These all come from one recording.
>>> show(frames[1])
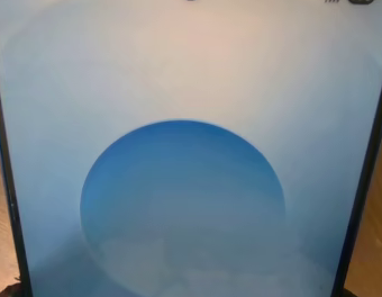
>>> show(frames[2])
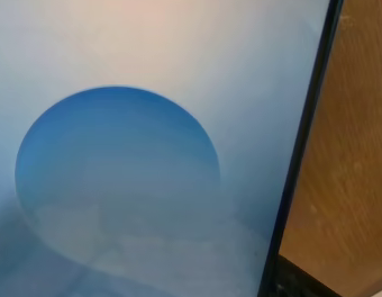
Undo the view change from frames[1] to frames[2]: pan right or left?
Left
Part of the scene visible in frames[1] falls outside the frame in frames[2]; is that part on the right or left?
Left
